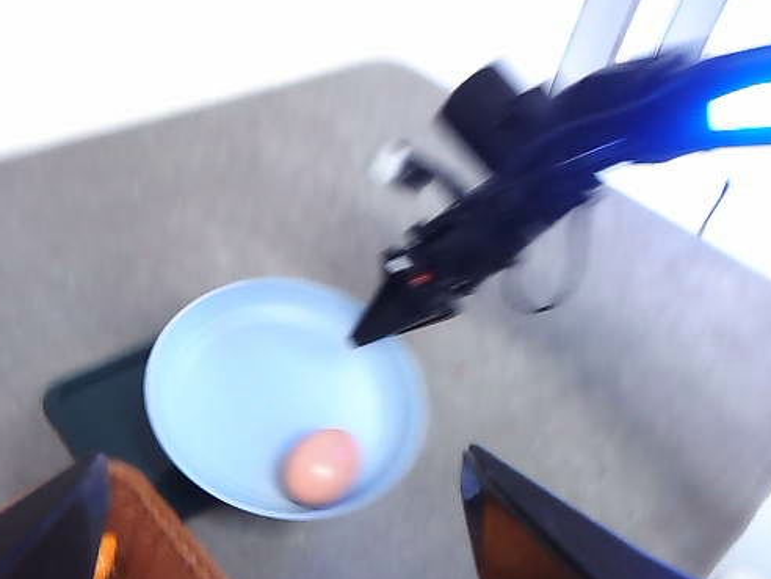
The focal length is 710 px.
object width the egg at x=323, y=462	0.06 m
